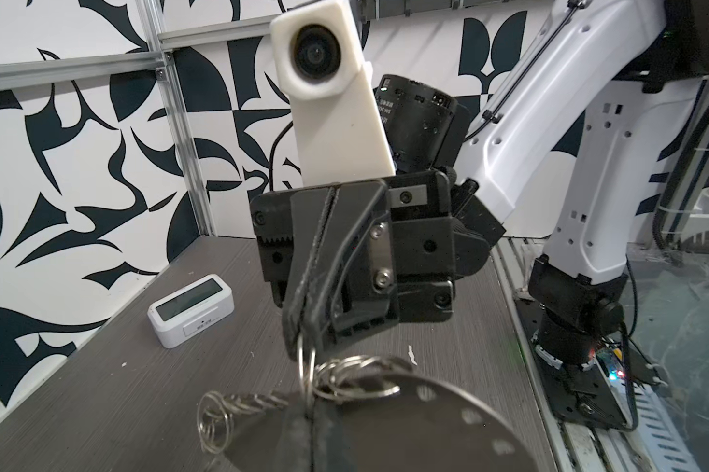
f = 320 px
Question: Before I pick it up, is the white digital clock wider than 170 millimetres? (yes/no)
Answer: No

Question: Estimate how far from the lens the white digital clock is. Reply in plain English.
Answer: It's about 548 millimetres away.

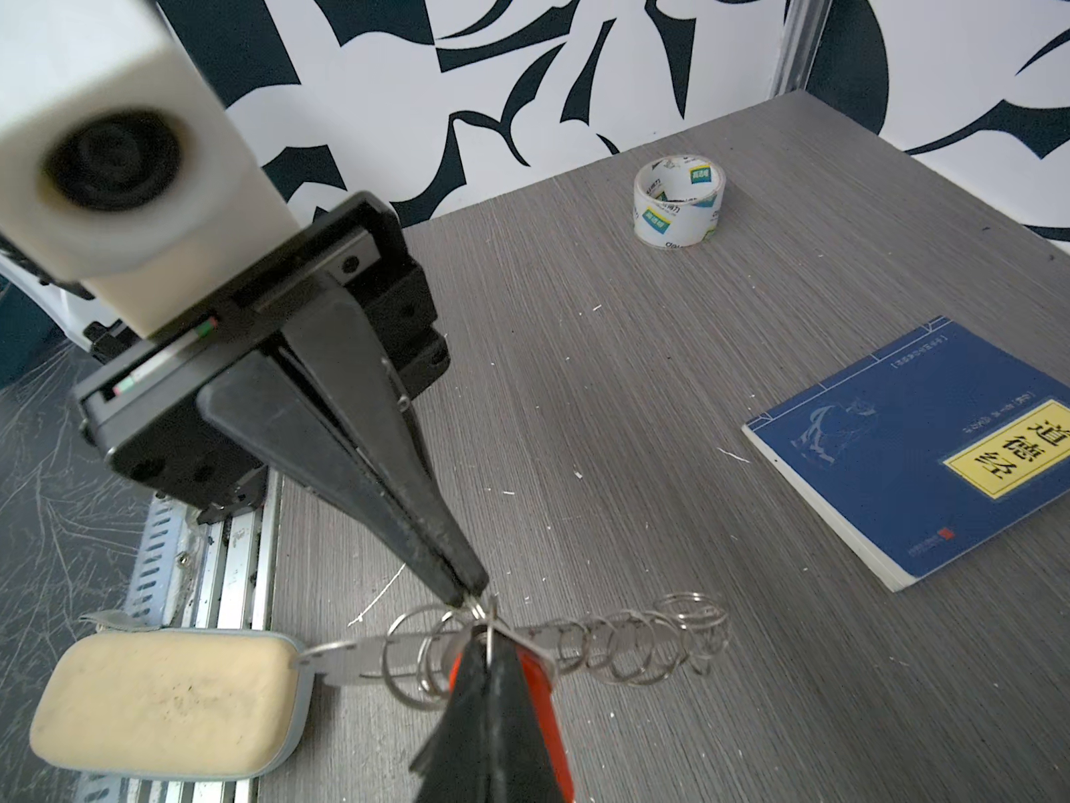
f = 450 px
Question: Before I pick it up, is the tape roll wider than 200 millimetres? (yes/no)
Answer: No

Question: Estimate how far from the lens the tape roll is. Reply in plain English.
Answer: It's about 501 millimetres away.

